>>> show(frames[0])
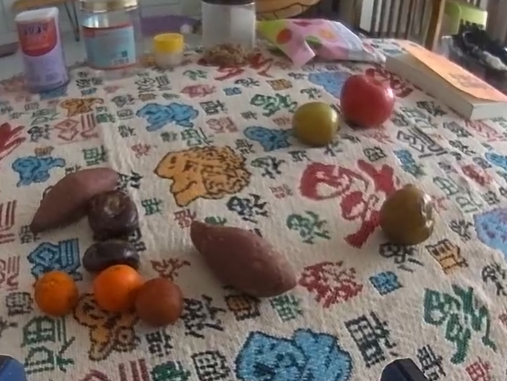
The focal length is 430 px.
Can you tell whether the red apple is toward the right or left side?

right

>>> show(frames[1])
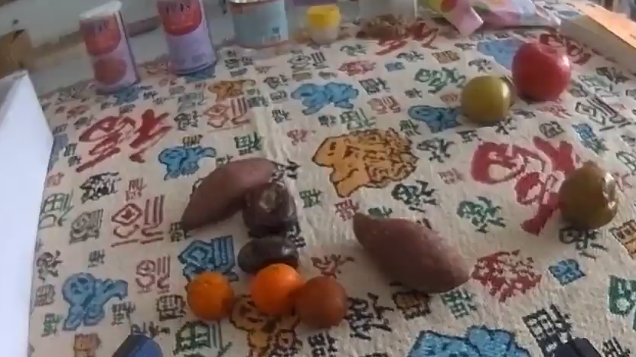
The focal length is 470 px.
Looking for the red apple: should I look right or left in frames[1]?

right

